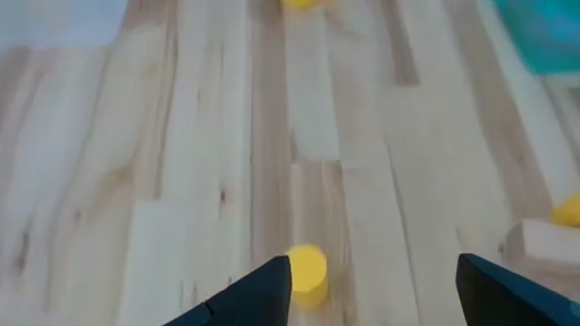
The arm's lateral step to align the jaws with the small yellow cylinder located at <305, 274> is three centimetres left.
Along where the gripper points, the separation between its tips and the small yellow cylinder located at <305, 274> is ten centimetres.
